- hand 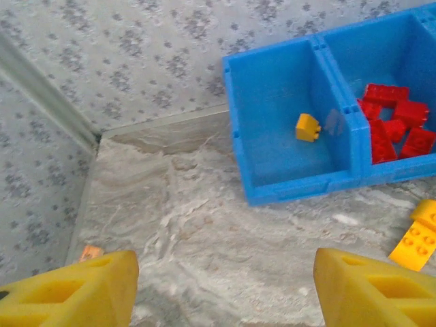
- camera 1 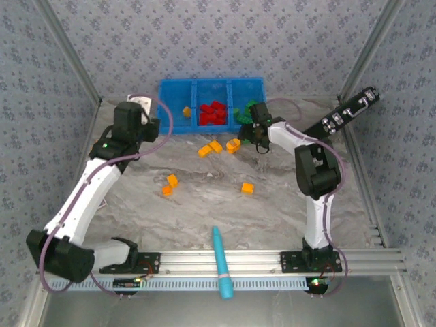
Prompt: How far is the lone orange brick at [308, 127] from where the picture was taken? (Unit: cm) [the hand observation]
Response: 43.5

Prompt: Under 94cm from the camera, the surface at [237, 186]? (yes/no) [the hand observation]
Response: Yes

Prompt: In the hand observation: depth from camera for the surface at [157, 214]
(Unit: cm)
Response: 45.0

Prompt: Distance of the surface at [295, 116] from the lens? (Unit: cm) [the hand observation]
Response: 48.3

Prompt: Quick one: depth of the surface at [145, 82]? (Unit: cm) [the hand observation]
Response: 51.5

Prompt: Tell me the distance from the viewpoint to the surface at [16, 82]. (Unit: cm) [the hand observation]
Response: 45.7

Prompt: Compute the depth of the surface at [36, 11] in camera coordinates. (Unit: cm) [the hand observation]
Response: 39.7

